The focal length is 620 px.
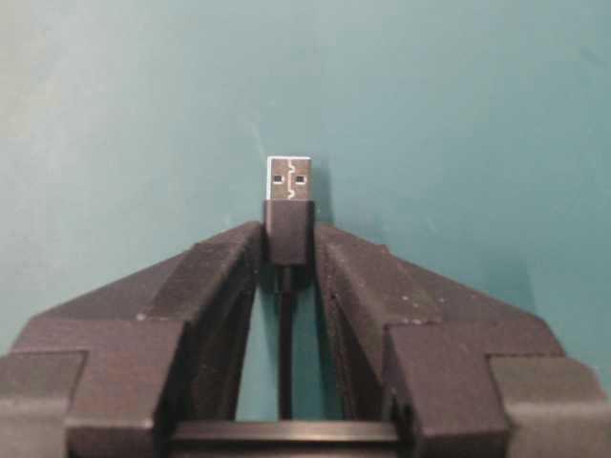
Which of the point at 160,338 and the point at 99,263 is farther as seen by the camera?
the point at 99,263

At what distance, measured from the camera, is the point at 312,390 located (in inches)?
5.93

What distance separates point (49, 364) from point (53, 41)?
13.3cm

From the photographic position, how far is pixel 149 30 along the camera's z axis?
0.173 m

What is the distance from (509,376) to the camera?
0.240 ft

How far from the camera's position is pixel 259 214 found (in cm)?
15.9

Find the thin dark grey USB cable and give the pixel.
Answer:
[288,223]

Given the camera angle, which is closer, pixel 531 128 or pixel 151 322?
pixel 151 322

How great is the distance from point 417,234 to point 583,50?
0.063 m

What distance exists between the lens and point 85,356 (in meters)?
0.074

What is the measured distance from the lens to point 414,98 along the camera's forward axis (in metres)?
0.159

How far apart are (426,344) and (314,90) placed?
100 millimetres

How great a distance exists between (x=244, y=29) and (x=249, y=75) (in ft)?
0.046

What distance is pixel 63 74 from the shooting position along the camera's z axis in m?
0.174

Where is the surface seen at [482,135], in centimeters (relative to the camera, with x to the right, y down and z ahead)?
(4.5, -2.5, 15.5)

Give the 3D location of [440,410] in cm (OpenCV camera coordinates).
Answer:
(1.5, 1.9, 6.8)

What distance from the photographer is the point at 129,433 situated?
0.211ft

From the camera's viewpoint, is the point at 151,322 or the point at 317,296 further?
the point at 317,296
